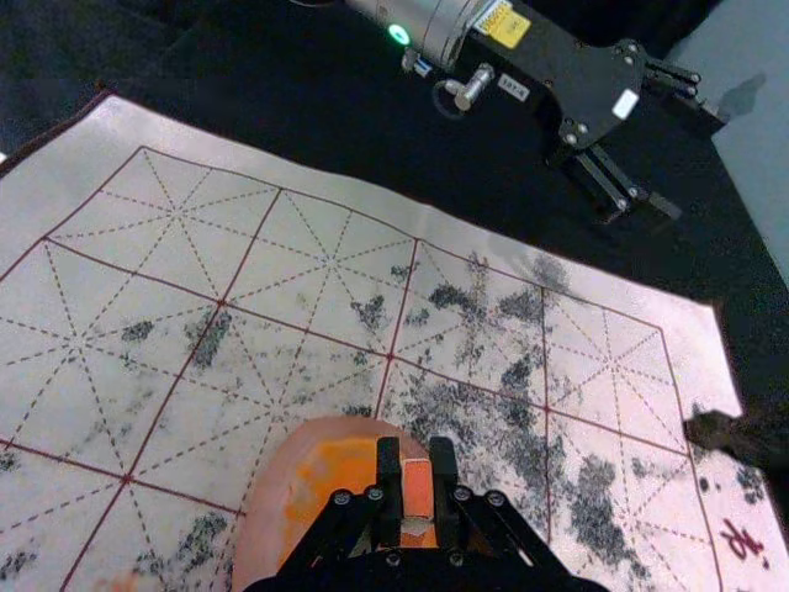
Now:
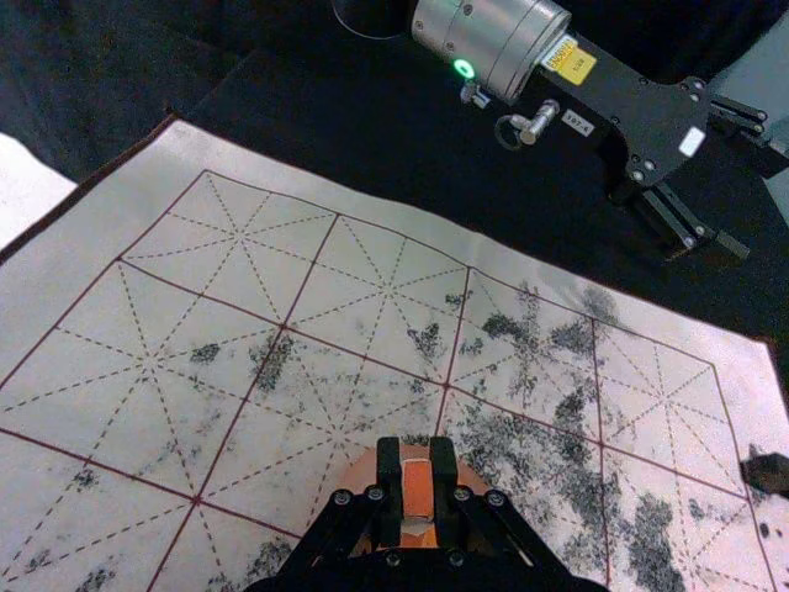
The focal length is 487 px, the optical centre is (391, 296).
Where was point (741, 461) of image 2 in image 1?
[684, 420]
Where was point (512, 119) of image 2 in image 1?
[446, 84]
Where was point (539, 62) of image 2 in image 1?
[472, 25]
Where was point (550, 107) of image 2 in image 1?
[485, 72]
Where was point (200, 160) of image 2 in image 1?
[136, 137]
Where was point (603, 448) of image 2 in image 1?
[549, 412]
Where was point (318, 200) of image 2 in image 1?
[261, 175]
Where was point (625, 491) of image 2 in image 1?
[570, 453]
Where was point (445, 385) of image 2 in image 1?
[389, 356]
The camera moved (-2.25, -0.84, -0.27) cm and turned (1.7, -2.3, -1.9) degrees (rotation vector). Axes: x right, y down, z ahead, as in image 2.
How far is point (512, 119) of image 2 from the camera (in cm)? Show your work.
Match in image 1: (446, 84)
Lens distortion: small
Corrected for the turn = (446, 84) rotated by (-1.7, 2.3, 1.9) degrees = (472, 102)
Disparity in x = 472 − 512 = -40 px
Pixels from centre = 472 − 391 = 81 px
Depth = (focal length × move right − pixels from centre × move ahead) ÷ disparity = (487 × (-2.25) − 81 × (-0.27)) ÷ (-40) = (-1095.75 − (-21.87)) ÷ (-40) = -1073.88 ÷ (-40) = 26.8 cm
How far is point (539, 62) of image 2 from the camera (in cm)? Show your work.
Match in image 1: (472, 25)
Lens distortion: small
Corrected for the turn = (472, 25) rotated by (-1.7, 2.3, 1.9) degrees = (499, 45)
Disparity in x = 499 − 539 = -40 px
Pixels from centre = 499 − 391 = 108 px
Depth = (focal length × move right − pixels from centre × move ahead) ÷ disparity = (487 × (-2.25) − 108 × (-0.27)) ÷ (-40) = (-1095.75 − (-29.16)) ÷ (-40) = -1066.59 ÷ (-40) = 26.7 cm
